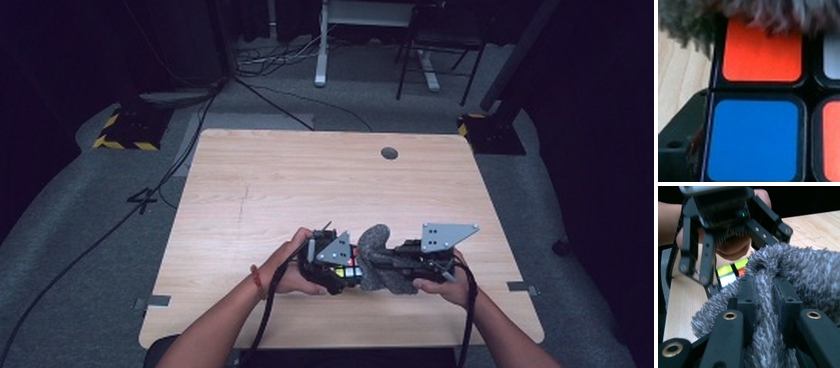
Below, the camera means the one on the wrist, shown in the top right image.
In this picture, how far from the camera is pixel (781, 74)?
Approximately 0.079 metres.

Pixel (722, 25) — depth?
Approximately 0.085 metres.

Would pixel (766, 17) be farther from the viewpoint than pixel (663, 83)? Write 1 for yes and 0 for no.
0

